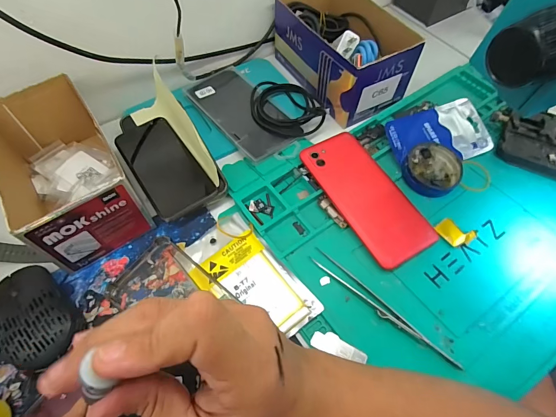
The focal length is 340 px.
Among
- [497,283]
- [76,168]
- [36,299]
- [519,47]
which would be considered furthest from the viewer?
[76,168]

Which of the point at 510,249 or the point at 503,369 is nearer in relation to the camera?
the point at 503,369

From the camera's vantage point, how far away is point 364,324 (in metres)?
0.324

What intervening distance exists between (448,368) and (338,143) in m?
0.249

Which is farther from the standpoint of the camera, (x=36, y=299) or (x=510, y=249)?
(x=510, y=249)

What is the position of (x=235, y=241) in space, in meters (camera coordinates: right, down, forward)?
(-0.044, 0.033, 0.351)

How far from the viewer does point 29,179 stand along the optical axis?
14.59 inches

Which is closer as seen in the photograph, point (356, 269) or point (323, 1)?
point (356, 269)

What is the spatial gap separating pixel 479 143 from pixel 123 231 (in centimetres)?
41.9

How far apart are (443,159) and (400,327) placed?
0.208 m

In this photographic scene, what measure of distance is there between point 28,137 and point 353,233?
0.388m

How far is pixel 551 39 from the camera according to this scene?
0.238m

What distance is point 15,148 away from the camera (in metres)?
0.378

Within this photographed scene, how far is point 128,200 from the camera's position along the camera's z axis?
0.309 meters

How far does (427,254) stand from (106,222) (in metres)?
0.318

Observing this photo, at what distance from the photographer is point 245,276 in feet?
1.107

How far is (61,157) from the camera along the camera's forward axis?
0.392 m

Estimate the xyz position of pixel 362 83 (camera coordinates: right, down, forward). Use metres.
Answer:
(0.097, -0.145, 0.395)

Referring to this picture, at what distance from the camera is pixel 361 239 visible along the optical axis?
0.358m

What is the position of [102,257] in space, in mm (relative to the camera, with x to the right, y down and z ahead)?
(-181, 50, 346)

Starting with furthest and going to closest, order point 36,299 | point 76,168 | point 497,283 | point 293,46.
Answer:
point 293,46 > point 76,168 > point 497,283 > point 36,299

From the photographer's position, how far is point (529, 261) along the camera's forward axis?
35.5cm

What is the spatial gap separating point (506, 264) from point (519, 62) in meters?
0.196
